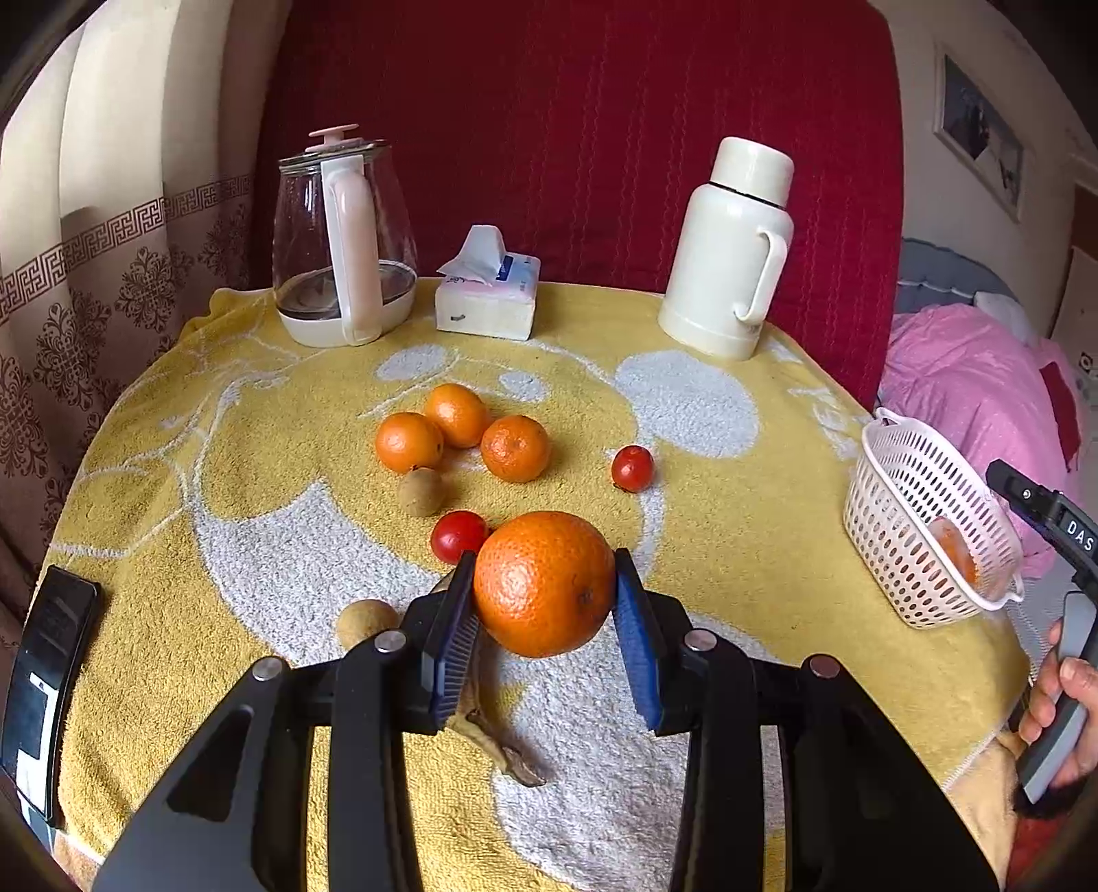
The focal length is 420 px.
Prompt: Sweeping a vertical line from the image's left edge toward its right, would it reach the orange at (543, 577) before the kettle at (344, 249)?
Response: No.

Prompt: In a mirror-image copy of the picture, is the kettle farther right than the orange at (543, 577)?
Response: Yes.

Prompt: First claim: the orange at (543, 577) is nearer the camera than the tissue pack. Second claim: the tissue pack is nearer the camera than the orange at (543, 577). Which is true, the first claim or the second claim?
Response: The first claim.

Prompt: Does a rightward nudge carry the white basket at (886, 493) away from the centre or toward the centre of the image?
Response: Away from the centre.

Prompt: After applying np.flipud to the image, which would appear lower, the orange at (543, 577) or the tissue pack?
Response: The tissue pack.

